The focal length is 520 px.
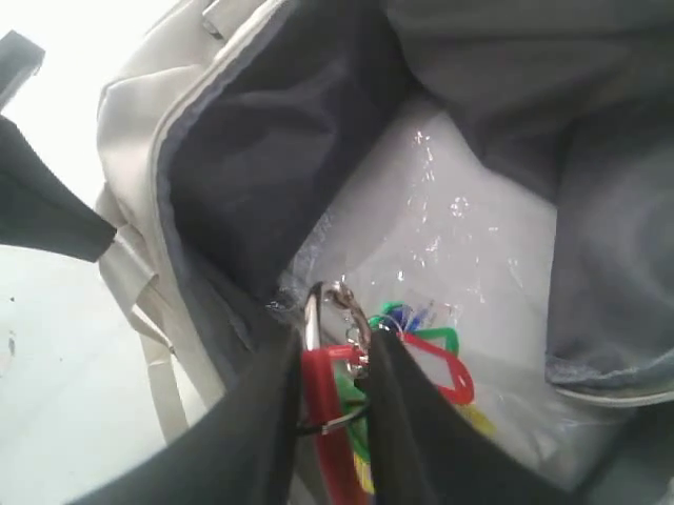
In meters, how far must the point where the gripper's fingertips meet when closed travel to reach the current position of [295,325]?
0.209

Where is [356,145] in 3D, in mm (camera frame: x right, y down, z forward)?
(14, -59, 361)

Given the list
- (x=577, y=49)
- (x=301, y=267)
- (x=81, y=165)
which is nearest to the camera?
(x=577, y=49)

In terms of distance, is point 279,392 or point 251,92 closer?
point 279,392

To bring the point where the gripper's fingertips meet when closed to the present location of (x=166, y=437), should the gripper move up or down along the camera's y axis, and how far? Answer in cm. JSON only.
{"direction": "down", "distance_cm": 13.3}

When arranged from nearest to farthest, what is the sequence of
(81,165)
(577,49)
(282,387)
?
(282,387) → (577,49) → (81,165)

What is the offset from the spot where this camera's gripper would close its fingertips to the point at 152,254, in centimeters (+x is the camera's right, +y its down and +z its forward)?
(-9.5, -1.9, 15.2)

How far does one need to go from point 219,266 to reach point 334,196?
0.101m

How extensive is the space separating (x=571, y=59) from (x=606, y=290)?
12.7 centimetres

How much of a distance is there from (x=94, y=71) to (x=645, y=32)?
0.578 m

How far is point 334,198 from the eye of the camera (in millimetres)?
366

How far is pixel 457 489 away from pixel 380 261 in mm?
283

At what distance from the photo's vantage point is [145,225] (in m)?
0.275

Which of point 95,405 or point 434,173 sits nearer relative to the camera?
point 434,173

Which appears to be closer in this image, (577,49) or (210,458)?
(210,458)

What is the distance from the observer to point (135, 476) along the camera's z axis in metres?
0.063

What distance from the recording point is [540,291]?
311 mm

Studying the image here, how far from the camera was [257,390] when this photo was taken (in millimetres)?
87

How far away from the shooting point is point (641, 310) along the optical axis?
9.16 inches

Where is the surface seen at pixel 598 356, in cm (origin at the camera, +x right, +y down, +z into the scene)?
(12.1, 5.8, 24.1)

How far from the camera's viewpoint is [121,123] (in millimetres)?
311

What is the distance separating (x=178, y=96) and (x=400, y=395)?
10.32 inches

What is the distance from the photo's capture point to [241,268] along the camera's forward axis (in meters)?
0.312

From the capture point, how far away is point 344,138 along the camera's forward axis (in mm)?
346

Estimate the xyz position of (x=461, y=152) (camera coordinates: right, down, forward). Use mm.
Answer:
(86, -53, 356)

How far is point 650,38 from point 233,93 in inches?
8.64

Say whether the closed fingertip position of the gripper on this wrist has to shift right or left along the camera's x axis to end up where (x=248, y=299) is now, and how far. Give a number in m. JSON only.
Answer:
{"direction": "left", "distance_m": 0.051}
